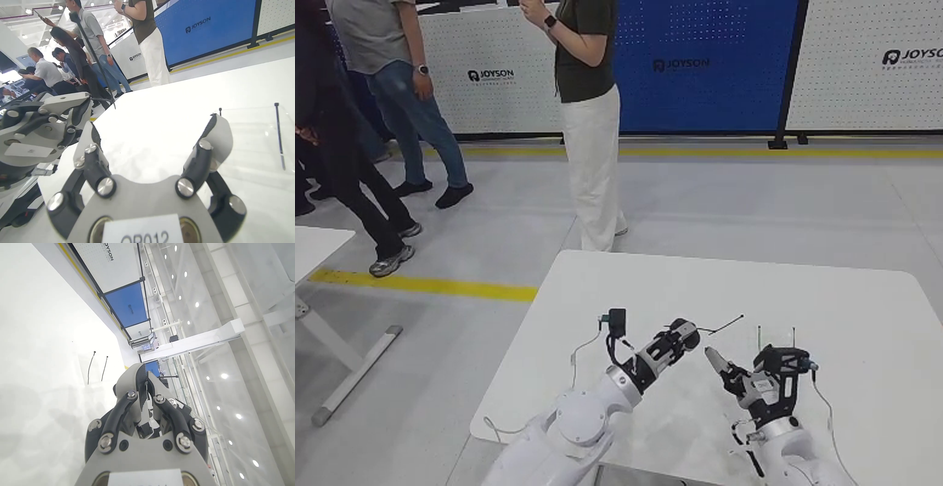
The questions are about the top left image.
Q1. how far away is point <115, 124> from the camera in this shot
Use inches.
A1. 17.1

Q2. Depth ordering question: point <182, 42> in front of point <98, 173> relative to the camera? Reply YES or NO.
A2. NO

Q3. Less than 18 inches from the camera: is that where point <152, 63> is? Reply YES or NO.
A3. NO

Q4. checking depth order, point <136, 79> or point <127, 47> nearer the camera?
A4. point <127, 47>

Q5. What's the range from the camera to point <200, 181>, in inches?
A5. 2.5

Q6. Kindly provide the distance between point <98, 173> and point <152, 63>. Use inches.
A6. 46.3

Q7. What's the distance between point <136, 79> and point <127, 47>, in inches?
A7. 31.8

